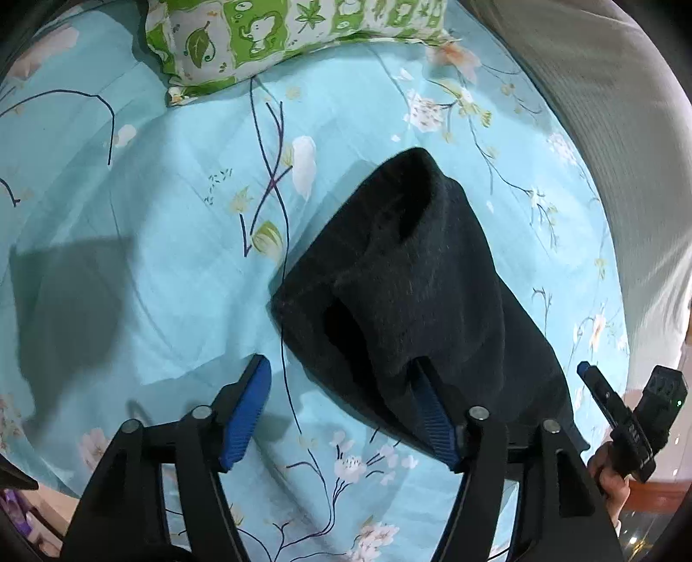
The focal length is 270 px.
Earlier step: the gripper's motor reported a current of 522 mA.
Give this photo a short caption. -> Gripper over dark cloth on a bed
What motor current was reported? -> The reported motor current was 522 mA.
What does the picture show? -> A gripper with blue-padded fingers is reaching toward a dark, folded piece of fabric on a light blue floral sheet, with a green and white patterned cushion at the top.
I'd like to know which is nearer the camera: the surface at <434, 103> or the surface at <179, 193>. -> the surface at <179, 193>
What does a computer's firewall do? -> It filters network traffic to block unwanted connections.
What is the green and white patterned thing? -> A pillow or cushion
